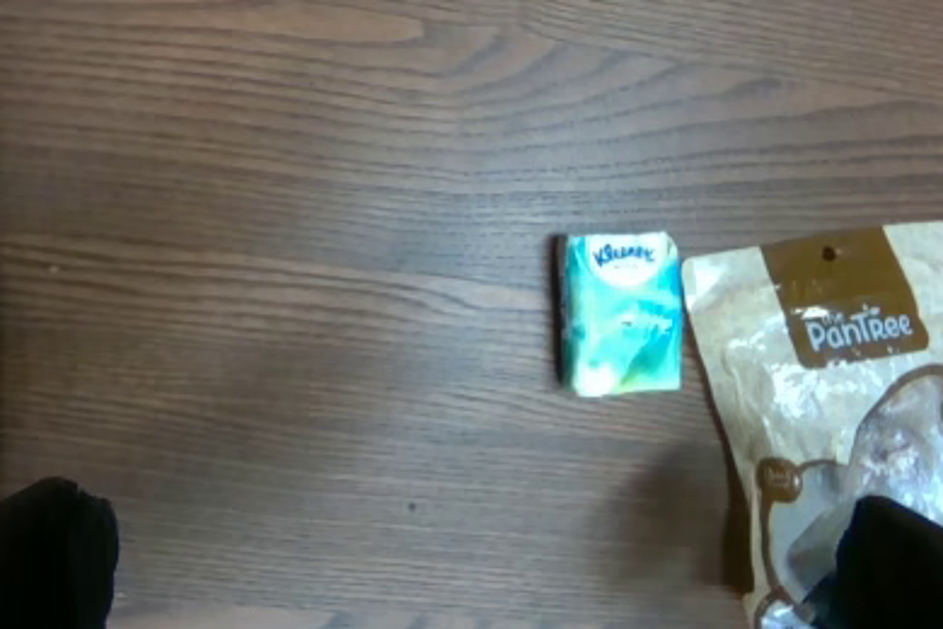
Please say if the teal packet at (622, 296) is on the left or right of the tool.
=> right
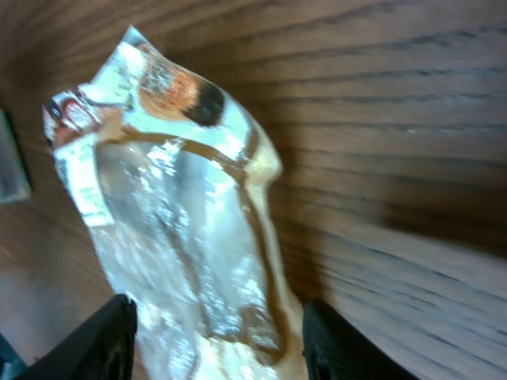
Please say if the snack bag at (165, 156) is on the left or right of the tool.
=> left
